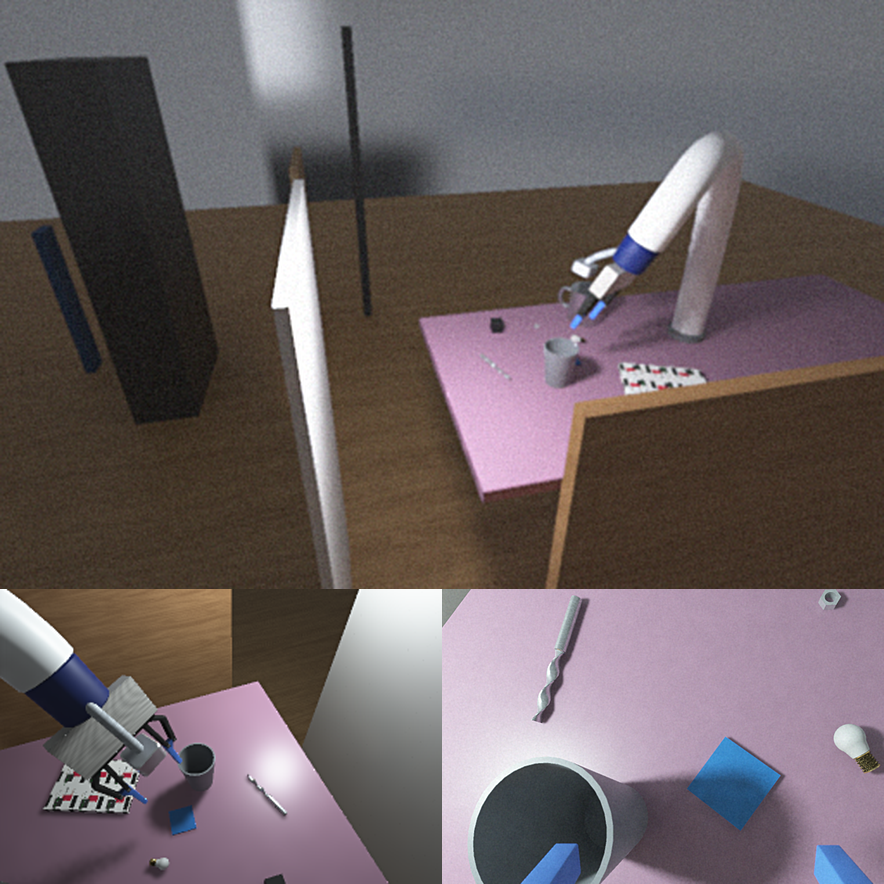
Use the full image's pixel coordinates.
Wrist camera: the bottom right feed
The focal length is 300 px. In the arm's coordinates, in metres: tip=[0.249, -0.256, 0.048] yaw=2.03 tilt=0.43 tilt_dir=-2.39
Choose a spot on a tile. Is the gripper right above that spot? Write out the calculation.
Tile: at (733, 782)
Spot straight below the gripper: (718, 821)
Gap right in the picture: about 0.012 m
Gap up in the picture: about 0.028 m
Picture right, in the arm's axes = (cos(yaw), sin(yaw)) = (cos(2.03), sin(2.03)) = (-0.443, 0.896)
Picture up, in the arm's axes = (-sin(yaw), cos(yaw)) = (-0.896, -0.443)
Move = gap right * picture right + gap up * picture up = 0.012 * (-0.443, 0.896) + 0.028 * (-0.896, -0.443) = (-0.030, -0.002) m
Goal = tip + move = (0.249, -0.256) + (-0.030, -0.002) = (0.219, -0.258) m
Distance to move = sqrt((-0.030)^2 + (-0.002)^2) = 0.030 m
Lined up (within 0.02 m)? 0.030 >= 0.02, so no
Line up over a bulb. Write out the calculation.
Bulb: at (855, 746)
Spot straight below the gripper: (718, 821)
Gap right in the picture: about 0.091 m
Gap up in the picture: about 0.052 m
Picture right, in the arm's axes = (cos(yaw), sin(yaw)) = (cos(2.03), sin(2.03)) = (-0.443, 0.896)
Picture up, in the arm's axes = (-sin(yaw), cos(yaw)) = (-0.896, -0.443)
Move = gap right * picture right + gap up * picture up = 0.091 * (-0.443, 0.896) + 0.052 * (-0.896, -0.443) = (-0.087, 0.058) m
Goal = tip + move = (0.249, -0.256) + (-0.087, 0.058) = (0.162, -0.198) m
Distance to move = sqrt((-0.087)^2 + 0.058^2) = 0.105 m
Lined up before moving (within 0.02 m)? 0.105 >= 0.02, so no
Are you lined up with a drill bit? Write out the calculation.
Drill bit: at (559, 652)
Spot straight below the gripper: (718, 821)
Gap right in the picture: about -0.131 m
Gap up in the picture: about 0.136 m
Picture right, in the arm's axes = (cos(yaw), sin(yaw)) = (cos(2.03), sin(2.03)) = (-0.443, 0.896)
Picture up, in the arm's axes = (-sin(yaw), cos(yaw)) = (-0.896, -0.443)
Move = gap right * picture right + gap up * picture up = -0.131 * (-0.443, 0.896) + 0.136 * (-0.896, -0.443) = (-0.064, -0.178) m
Goal = tip + move = (0.249, -0.256) + (-0.064, -0.178) = (0.185, -0.434) m
Distance to move = sqrt((-0.064)^2 + (-0.178)^2) = 0.189 m
Lined up (within 0.02 m)? 0.189 >= 0.02, so no
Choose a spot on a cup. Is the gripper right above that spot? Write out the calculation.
Cup: at (550, 816)
Spot straight below the gripper: (718, 821)
Gap right in the picture: about -0.106 m
Gap up in the picture: about 0.005 m
Picture right, in the arm's axes = (cos(yaw), sin(yaw)) = (cos(2.03), sin(2.03)) = (-0.443, 0.896)
Picture up, in the arm's axes = (-sin(yaw), cos(yaw)) = (-0.896, -0.443)
Move = gap right * picture right + gap up * picture up = -0.106 * (-0.443, 0.896) + 0.005 * (-0.896, -0.443) = (0.042, -0.097) m
Goal = tip + move = (0.249, -0.256) + (0.042, -0.097) = (0.291, -0.353) m
Distance to move = sqrt(0.042^2 + (-0.097)^2) = 0.106 m
Lined up (within 0.02 m)? 0.106 >= 0.02, so no
